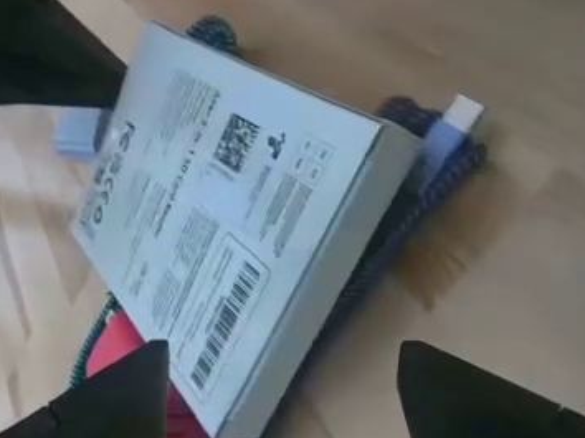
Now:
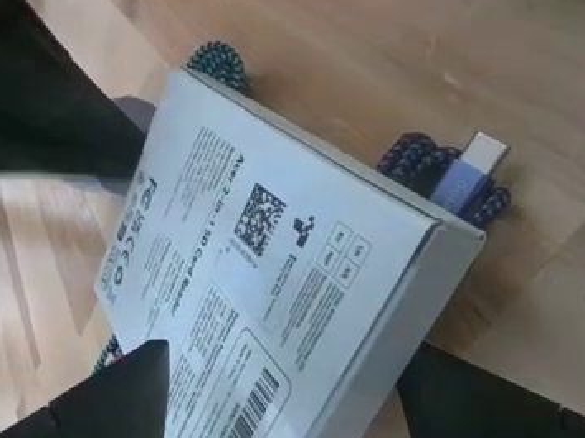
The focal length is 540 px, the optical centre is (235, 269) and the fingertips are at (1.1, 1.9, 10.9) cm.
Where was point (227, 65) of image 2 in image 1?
[220, 37]
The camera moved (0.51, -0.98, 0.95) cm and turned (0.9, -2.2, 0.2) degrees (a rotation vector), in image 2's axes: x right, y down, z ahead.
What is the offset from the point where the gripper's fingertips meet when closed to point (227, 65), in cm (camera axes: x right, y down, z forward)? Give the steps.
In image 1: (220, 37)
Lens distortion: small
Without the rotation = (220, 37) rotated by (-0.9, 2.2, -0.2) degrees = (240, 47)
Shift in y = 47 - 65 = -18 px
Pixels from centre = 47 - 269 = -222 px
Depth = (focal length · move down - pixels from centre · move ahead) / shift = (540 · (-0.98) - (-222) · 0.95) / (-18) = (-529.2 - (-210.9)) / (-18) = -318.3 / (-18) = 17.7 cm
Right of the camera = (x - centre x) · depth / focal length = (227 - 235) · 17.7 / 540 = -0.3 cm
Down from the camera = (y - centre y) · depth / focal length = (65 - 269) · 17.7 / 540 = -6.7 cm
From the fingertips = (right, down, depth) - fingertips = (-0.3, -6.7, 17.7) - (1.1, 1.9, 10.9) = (-1.4, -8.6, 6.8) cm
Is that point where the fingertips would close? no
